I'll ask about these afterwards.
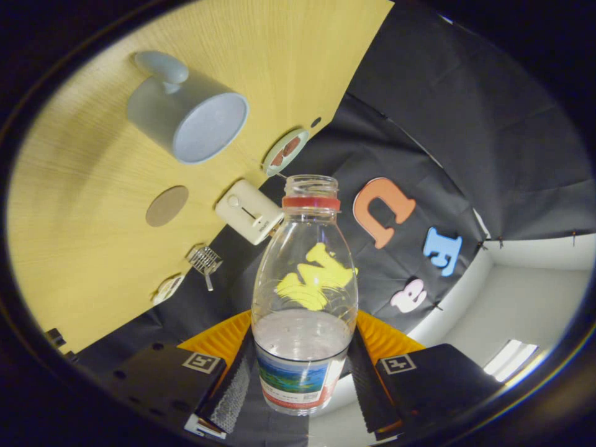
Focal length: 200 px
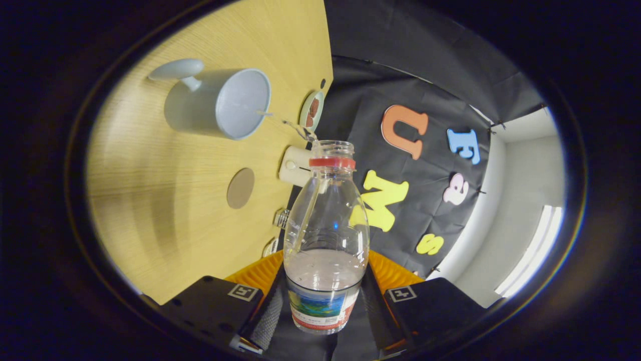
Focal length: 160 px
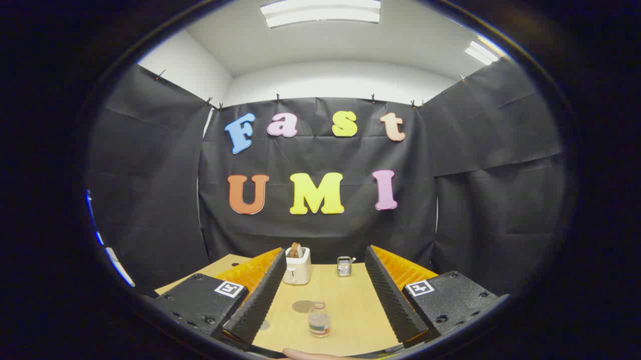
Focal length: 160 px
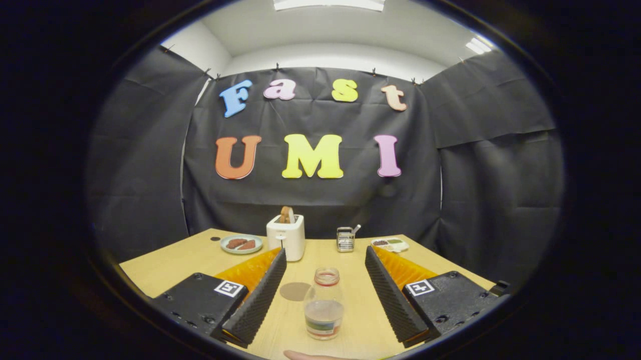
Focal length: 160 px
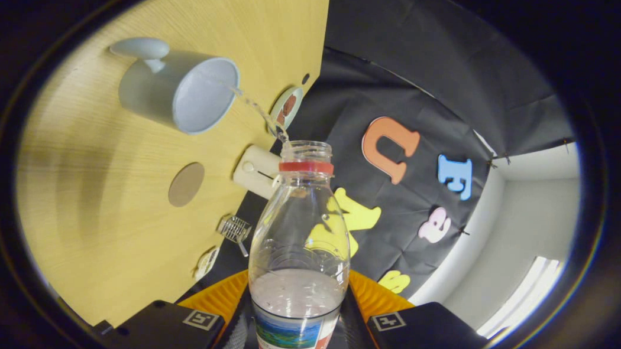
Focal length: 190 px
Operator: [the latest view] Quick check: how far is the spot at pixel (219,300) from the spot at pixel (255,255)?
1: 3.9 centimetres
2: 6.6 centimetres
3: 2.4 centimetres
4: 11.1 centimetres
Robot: 1
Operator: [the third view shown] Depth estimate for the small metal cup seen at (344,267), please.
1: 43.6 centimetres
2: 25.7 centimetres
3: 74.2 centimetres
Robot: 3
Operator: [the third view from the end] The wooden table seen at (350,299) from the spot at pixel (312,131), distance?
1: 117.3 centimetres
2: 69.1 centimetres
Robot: 1
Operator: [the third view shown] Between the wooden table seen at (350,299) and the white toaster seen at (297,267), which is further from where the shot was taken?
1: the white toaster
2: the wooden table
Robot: 1
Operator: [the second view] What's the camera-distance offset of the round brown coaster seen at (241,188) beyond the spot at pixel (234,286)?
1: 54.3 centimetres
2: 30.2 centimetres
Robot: 2
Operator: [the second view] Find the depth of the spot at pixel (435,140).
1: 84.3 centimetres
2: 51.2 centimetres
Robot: 1
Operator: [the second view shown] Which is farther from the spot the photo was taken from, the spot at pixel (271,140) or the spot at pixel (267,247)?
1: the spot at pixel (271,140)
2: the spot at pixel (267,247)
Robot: 2
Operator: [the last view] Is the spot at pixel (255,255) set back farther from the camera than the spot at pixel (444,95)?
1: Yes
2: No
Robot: 2
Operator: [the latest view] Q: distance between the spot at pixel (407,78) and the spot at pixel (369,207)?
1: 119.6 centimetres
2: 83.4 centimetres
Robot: 2
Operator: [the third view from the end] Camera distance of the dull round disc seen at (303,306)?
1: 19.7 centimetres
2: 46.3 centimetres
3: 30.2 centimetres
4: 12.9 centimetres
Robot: 2
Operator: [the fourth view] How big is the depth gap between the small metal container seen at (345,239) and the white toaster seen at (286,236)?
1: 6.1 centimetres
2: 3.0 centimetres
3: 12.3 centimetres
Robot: 3
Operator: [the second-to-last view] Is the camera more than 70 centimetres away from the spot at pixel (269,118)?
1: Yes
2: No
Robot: 1
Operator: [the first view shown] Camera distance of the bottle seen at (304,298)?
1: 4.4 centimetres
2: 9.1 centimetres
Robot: 2
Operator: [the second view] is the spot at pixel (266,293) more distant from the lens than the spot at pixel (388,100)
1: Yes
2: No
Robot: 2
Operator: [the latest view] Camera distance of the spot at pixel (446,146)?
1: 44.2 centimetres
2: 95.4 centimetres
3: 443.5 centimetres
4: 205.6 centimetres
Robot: 2
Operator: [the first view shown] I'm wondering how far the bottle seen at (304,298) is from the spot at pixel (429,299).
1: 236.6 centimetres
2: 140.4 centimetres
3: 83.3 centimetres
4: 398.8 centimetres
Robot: 2
